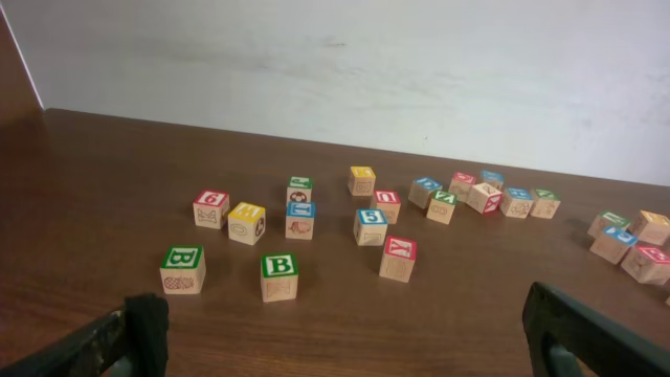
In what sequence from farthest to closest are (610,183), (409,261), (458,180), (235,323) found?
1. (610,183)
2. (458,180)
3. (409,261)
4. (235,323)

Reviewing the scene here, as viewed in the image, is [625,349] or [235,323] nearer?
[625,349]

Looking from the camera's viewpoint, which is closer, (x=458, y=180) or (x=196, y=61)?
(x=458, y=180)

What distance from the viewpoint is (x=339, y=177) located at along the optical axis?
1.694ft

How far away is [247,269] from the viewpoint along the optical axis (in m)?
0.332

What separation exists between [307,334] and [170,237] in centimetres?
18.5

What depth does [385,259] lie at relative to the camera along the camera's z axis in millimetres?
333

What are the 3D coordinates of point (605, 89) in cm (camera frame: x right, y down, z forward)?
(44.1, -16.4, 54.9)

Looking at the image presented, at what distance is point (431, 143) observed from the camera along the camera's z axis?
0.614m

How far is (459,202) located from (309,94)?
0.300 m

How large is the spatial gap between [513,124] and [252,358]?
1.813ft

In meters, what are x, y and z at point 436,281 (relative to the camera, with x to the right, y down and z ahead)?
(0.103, 0.094, 0.348)

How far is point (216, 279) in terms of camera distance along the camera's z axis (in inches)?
12.47

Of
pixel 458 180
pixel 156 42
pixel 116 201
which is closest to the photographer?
pixel 116 201

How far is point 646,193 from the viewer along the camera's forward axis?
1.961 ft

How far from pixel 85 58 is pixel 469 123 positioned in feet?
2.187

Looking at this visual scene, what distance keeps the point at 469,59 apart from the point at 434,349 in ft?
1.461

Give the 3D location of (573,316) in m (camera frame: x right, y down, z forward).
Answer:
(0.052, 0.028, 0.073)

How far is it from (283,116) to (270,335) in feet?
1.356

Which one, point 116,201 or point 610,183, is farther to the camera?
point 610,183

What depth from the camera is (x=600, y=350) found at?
6.5 centimetres

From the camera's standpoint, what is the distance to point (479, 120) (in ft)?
1.926

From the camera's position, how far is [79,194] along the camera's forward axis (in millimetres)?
405
